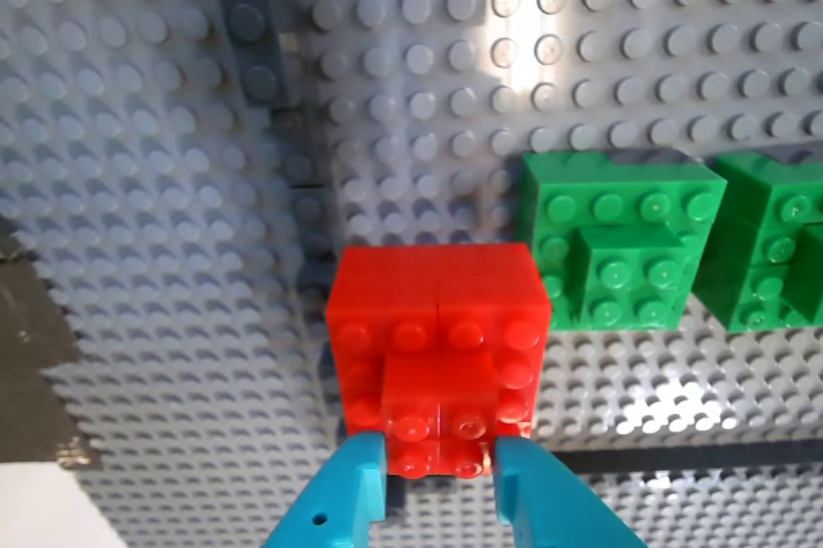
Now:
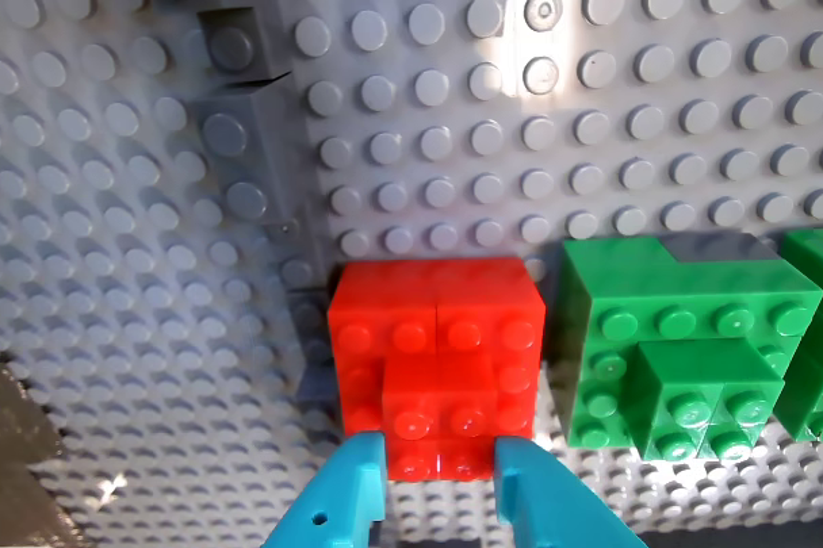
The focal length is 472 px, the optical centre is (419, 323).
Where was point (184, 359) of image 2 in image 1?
[194, 261]
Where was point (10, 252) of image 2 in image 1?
[43, 151]
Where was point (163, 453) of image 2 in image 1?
[169, 359]
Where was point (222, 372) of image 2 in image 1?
[227, 276]
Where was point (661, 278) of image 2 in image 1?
[600, 173]
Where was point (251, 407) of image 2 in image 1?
[251, 313]
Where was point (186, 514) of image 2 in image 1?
[186, 424]
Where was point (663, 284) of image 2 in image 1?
[601, 177]
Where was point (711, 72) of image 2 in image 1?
[644, 4]
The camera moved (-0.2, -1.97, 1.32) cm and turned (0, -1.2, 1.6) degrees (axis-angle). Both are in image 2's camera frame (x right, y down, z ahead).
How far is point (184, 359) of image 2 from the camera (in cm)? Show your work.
In image 1: (194, 261)
Lens distortion: small
With the camera's turn undone = (194, 261) rotated by (0, 1.2, -1.6) degrees = (204, 268)
Disparity in y = 268 - 359 = -91 px
Pixels from centre = 268 - 323 = -55 px
Depth = (focal length × move down - pixels from centre × move ahead) / disparity = (472 × (-1.97) - (-55) × 1.32) / (-91) = (-929.84 - (-72.6)) / (-91) = -857.24 / (-91) = 9.4 cm
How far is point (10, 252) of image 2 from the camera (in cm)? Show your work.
In image 1: (43, 151)
Lens distortion: small
With the camera's turn undone = (43, 151) rotated by (0, 1.2, -1.6) degrees = (54, 164)
Disparity in y = 164 - 252 = -88 px
Pixels from centre = 164 - 323 = -159 px
Depth = (focal length × move down - pixels from centre × move ahead) / disparity = (472 × (-1.97) - (-159) × 1.32) / (-88) = (-929.84 - (-209.88)) / (-88) = -719.96 / (-88) = 8.2 cm
